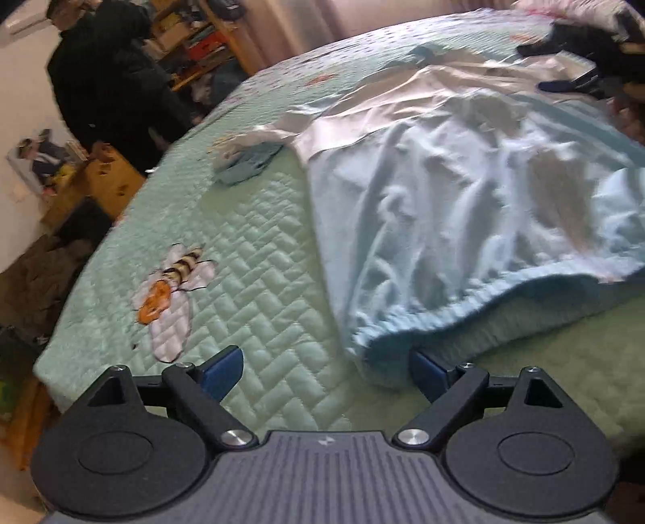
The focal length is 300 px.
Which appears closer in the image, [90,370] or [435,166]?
[435,166]

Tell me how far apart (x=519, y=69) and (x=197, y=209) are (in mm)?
585

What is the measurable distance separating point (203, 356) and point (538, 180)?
0.312 metres

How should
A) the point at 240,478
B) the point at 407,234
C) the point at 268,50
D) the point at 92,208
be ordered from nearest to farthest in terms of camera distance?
the point at 240,478, the point at 407,234, the point at 92,208, the point at 268,50

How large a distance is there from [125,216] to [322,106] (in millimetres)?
564

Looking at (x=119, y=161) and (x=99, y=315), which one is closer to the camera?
(x=99, y=315)

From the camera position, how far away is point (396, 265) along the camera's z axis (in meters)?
0.206

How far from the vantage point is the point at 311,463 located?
2.09 inches

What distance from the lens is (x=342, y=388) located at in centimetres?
17.6

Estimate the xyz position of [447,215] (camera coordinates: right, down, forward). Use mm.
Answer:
(92, -48, 213)

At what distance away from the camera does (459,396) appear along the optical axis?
0.255 feet

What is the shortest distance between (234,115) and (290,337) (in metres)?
0.860

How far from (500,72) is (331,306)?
1.557ft

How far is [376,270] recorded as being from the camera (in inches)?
8.12

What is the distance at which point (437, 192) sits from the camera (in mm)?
233

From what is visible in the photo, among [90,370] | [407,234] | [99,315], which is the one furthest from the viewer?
[99,315]

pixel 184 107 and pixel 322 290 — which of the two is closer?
pixel 322 290

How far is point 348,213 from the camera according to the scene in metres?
0.265

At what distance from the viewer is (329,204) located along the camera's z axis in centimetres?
28.4

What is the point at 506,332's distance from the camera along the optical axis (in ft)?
0.486

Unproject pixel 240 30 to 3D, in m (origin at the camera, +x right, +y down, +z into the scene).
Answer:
(-0.662, -1.891, 1.633)

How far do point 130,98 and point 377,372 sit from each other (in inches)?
52.24

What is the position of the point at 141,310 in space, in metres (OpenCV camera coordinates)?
(-0.237, 0.041, 0.330)
